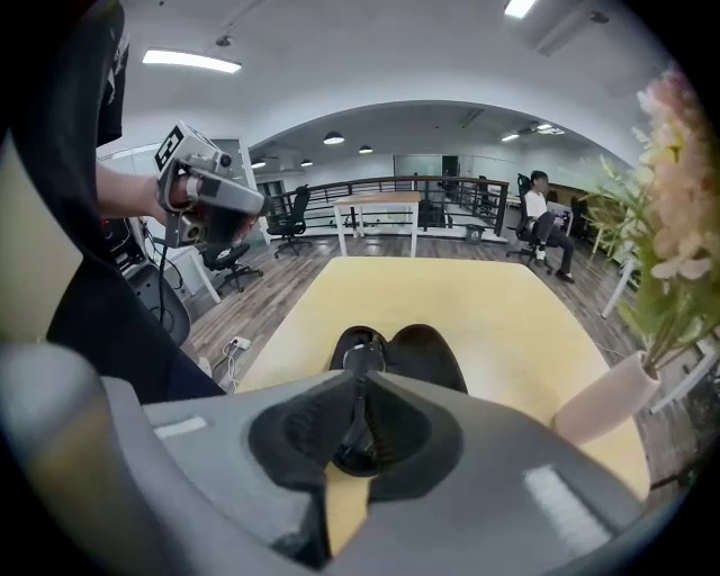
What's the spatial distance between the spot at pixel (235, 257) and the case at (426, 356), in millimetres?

~2387 mm

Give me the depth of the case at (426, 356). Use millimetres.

~202 mm

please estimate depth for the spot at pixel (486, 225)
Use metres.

~2.621 m

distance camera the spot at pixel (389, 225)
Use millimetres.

~3196 mm

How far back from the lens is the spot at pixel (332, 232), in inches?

~134.5 in

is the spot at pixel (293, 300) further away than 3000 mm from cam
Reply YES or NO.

NO

